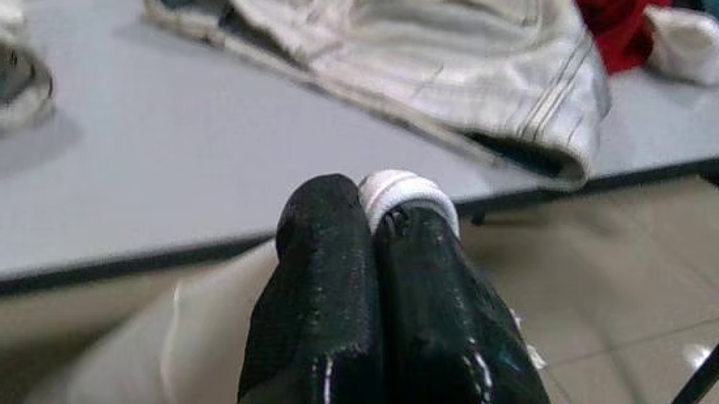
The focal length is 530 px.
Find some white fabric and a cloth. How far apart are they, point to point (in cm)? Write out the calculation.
White fabric: pixel (688, 51), depth: about 45.7 cm
Cloth: pixel (403, 24), depth: about 42.1 cm
Gap across the image: about 25.6 cm
Depth gap = 45.7 - 42.1 = 3.6 cm
Distance = sqrt(gap across the image^2 + depth gap^2) = sqrt(25.6^2 + 3.6^2) = 25.9 cm
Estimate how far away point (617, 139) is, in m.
0.385
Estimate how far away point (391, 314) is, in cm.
6.5
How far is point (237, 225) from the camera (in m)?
0.279
